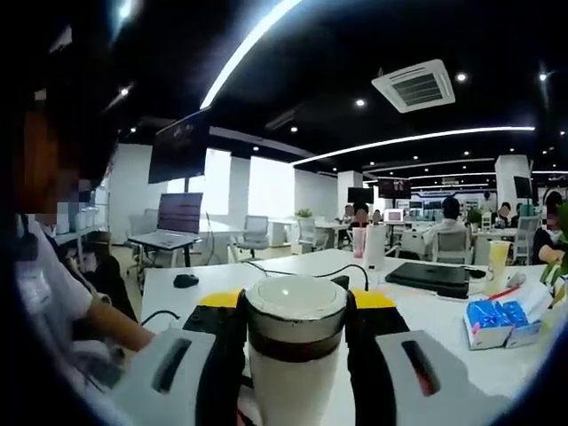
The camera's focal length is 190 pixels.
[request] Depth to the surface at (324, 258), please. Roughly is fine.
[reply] 106 centimeters.
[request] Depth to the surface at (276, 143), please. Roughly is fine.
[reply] 450 centimeters.
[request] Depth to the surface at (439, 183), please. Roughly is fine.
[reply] 499 centimeters.
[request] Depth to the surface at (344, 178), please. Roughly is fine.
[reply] 639 centimeters.
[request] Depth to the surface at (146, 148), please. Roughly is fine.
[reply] 338 centimeters.
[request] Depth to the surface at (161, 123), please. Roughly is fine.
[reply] 305 centimeters.
